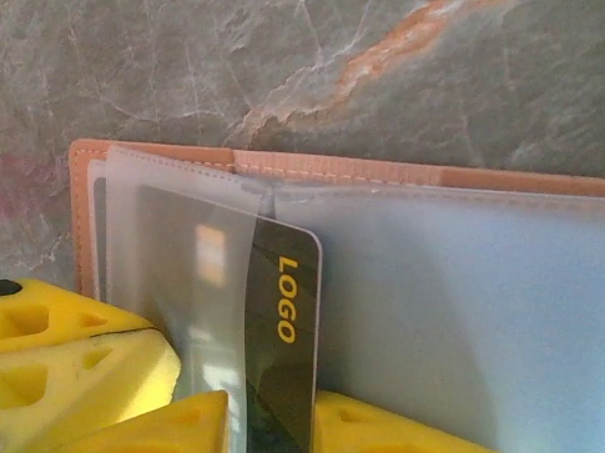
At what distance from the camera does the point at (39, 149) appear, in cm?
It's roughly 15.4 cm from the lens.
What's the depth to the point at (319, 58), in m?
Maybe 0.087 m.
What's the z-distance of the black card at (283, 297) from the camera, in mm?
Estimated at 85 mm.
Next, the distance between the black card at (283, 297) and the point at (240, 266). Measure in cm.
Best guess: 1.2 cm.
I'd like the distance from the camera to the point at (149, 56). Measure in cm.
11.5 cm, roughly.
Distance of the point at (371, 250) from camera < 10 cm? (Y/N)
Y
